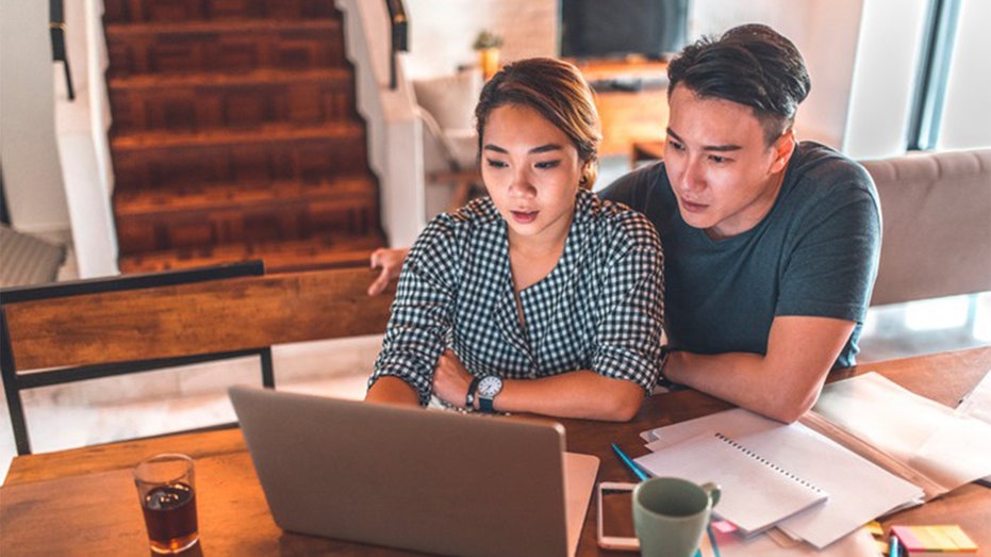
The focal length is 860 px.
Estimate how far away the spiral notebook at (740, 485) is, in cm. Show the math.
Opposite edges: (636, 459), (827, 497)
Physical size across the view ≈ 25.0 cm
Size in the image = √((827 - 636)² + (497 - 459)²) = 195 px
Distance from the camera = focal length × physical size / size in the image = 860 × 25.0 / 195 = 110.3 cm
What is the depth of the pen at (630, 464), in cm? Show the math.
Opposite edges: (611, 444), (647, 479)
Physical size across the view ≈ 6.8 cm
Size in the image = √((647 - 611)² + (479 - 444)²) = 50 px
Distance from the camera = focal length × physical size / size in the image = 860 × 6.8 / 50 = 117.0 cm
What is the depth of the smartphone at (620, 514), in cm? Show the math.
Opposite edges: (617, 482), (618, 551)
Physical size across the view ≈ 8.5 cm
Size in the image = √((618 - 617)² + (551 - 482)²) = 69 px
Distance from the camera = focal length × physical size / size in the image = 860 × 8.5 / 69 = 105.9 cm
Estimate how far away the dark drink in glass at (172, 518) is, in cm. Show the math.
Opposite edges: (171, 482), (171, 554)
Physical size across the view ≈ 8.5 cm
Size in the image = 554 - 482 = 72 px
Distance from the camera = focal length × physical size / size in the image = 860 × 8.5 / 72 = 101.5 cm
